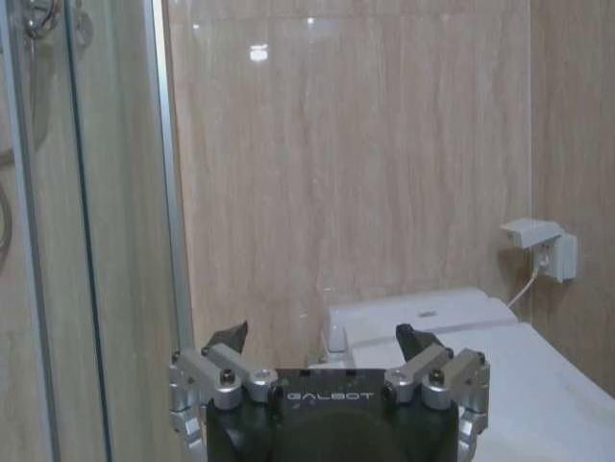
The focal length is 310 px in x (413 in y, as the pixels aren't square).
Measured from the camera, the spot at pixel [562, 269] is 0.846 meters away.
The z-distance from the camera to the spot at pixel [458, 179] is 0.942 meters.
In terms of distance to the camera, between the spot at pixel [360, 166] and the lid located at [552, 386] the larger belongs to the spot at pixel [360, 166].
